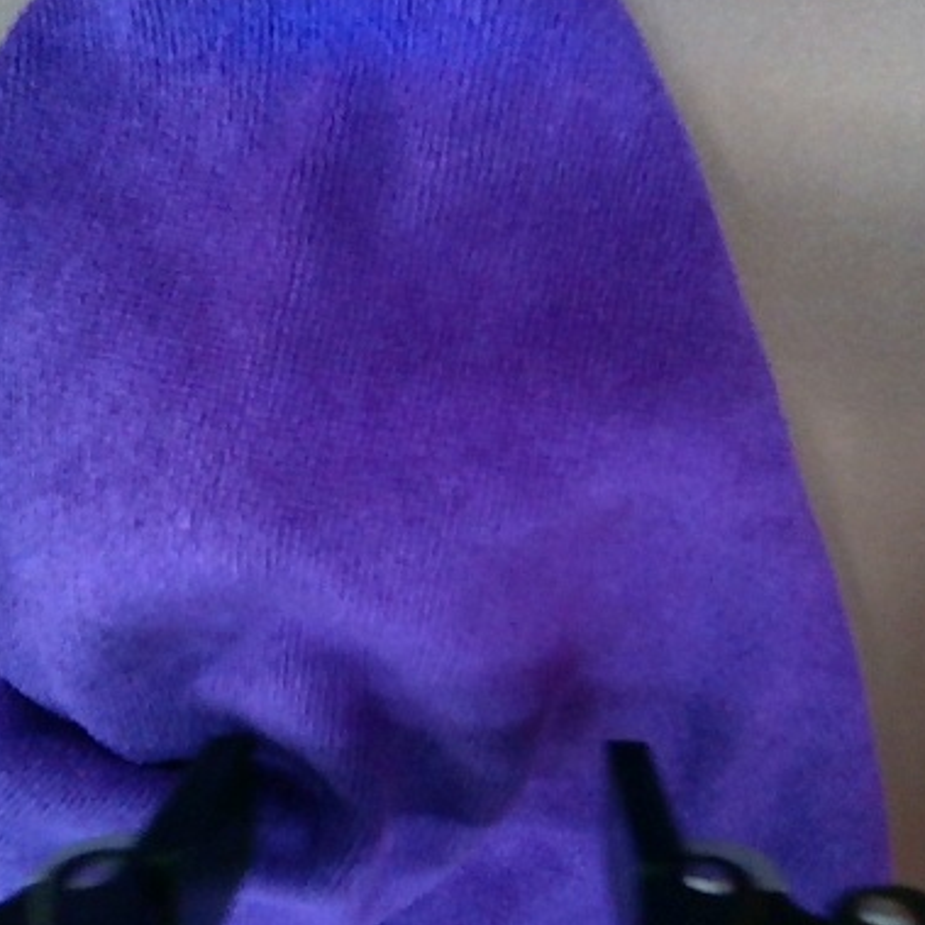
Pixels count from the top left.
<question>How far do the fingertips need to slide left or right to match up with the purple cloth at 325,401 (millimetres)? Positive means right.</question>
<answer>-12</answer>
